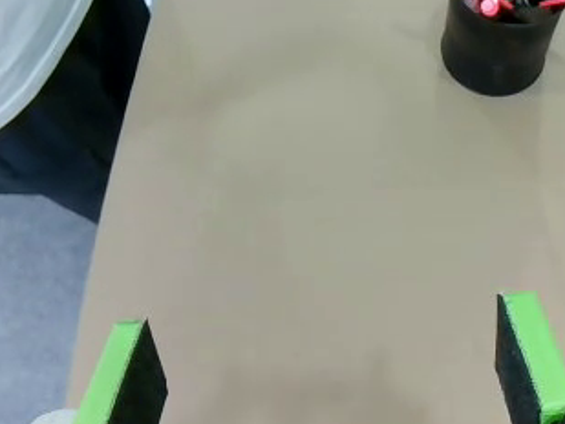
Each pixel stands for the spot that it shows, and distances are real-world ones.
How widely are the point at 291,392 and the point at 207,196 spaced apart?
15.5 centimetres

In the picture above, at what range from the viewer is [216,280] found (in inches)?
18.51

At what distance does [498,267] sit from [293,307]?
14.4 cm

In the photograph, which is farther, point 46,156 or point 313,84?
point 46,156

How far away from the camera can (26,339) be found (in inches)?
58.54

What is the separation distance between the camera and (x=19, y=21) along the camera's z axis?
0.533 meters

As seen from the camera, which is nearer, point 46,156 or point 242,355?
point 242,355

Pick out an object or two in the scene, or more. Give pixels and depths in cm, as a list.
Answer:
- holder (503,24): 38.8 cm

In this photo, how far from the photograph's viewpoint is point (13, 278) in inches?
60.42

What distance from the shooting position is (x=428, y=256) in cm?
45.1

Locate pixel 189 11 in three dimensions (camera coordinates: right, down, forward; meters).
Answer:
(-0.080, -0.168, 0.540)

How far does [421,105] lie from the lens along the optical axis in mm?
483

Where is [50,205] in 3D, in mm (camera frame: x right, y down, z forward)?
(-573, -8, 1573)

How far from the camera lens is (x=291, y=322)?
0.453 metres

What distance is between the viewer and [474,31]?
413 millimetres

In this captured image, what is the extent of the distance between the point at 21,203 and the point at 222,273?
1276 millimetres

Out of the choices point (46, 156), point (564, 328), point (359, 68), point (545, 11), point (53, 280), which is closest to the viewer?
point (545, 11)

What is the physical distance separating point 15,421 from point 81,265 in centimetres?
41.0
